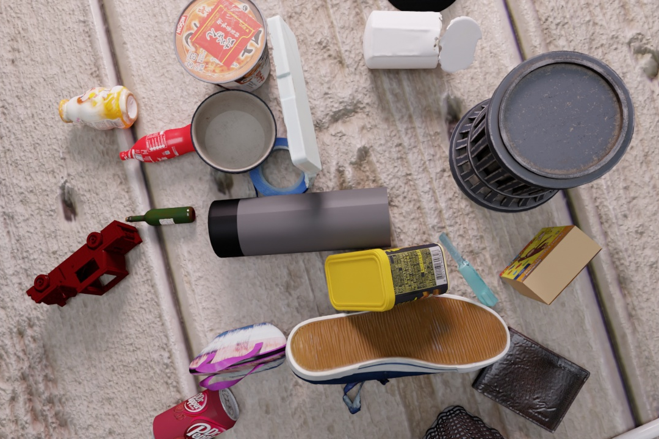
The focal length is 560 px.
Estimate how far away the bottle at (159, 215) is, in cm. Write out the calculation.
Endpoints: (125, 220), (195, 214)
Actual span ~ 10.4 cm
Apparent span = sqrt((195 - 125)**2 + (220 - 214)**2) = 70 px
Depth = focal length * actual span / apparent span = 560 * 10.4 / 70 = 83.2 cm
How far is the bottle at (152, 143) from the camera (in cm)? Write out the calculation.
Endpoints: (119, 156), (191, 138)
Actual span ~ 10.9 cm
Apparent span = sqrt((191 - 119)**2 + (156 - 138)**2) = 74 px
Depth = focal length * actual span / apparent span = 560 * 10.9 / 74 = 82.5 cm
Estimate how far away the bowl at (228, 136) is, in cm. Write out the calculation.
Endpoints: (190, 131), (276, 131)
Actual span ~ 12.0 cm
Apparent span = 276 - 190 = 86 px
Depth = focal length * actual span / apparent span = 560 * 12.0 / 86 = 78.1 cm
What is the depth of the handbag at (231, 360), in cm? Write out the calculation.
Endpoints: (191, 373), (283, 334)
Actual span ~ 13.1 cm
Apparent span = sqrt((283 - 191)**2 + (373 - 334)**2) = 100 px
Depth = focal length * actual span / apparent span = 560 * 13.1 / 100 = 73.4 cm
